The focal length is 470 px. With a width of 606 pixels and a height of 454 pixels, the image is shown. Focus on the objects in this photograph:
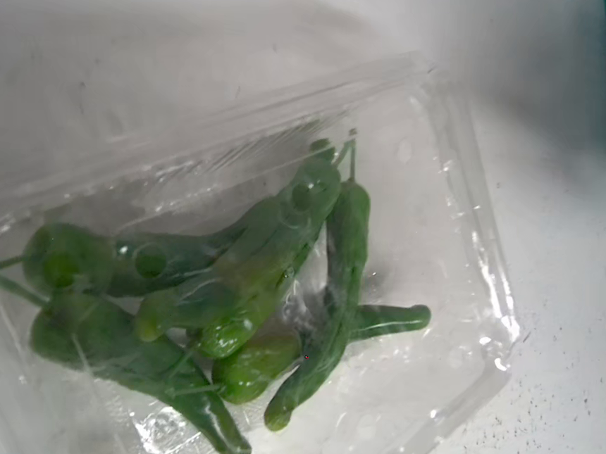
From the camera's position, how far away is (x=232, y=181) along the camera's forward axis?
201 mm

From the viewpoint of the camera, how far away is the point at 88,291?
0.139 meters

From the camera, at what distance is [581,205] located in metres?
0.344

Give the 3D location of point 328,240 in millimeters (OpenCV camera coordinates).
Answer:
(11, 6, 199)

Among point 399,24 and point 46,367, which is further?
point 399,24

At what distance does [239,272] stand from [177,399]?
4.5 centimetres

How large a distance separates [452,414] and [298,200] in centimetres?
16.5

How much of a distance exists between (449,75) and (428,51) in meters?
0.020

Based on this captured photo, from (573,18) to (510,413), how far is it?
26.8 centimetres

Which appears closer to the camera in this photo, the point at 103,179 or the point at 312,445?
the point at 103,179

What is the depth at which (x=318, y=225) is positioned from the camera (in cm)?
18.3

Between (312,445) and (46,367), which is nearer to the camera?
(46,367)

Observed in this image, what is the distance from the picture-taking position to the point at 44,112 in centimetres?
16.7

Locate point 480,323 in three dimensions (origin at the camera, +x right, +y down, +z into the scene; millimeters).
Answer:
(107, 55, 281)

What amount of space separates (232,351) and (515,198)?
222mm

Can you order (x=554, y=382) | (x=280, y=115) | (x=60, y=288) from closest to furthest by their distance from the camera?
(x=60, y=288) → (x=280, y=115) → (x=554, y=382)

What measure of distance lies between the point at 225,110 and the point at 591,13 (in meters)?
0.316

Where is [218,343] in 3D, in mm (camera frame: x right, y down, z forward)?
(-27, 35, 153)

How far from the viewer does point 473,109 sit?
0.286 metres

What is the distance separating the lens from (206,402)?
0.162 meters

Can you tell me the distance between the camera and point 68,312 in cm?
13.4

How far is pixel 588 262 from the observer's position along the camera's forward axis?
1.140 ft

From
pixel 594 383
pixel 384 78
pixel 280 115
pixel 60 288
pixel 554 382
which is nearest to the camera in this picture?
pixel 60 288
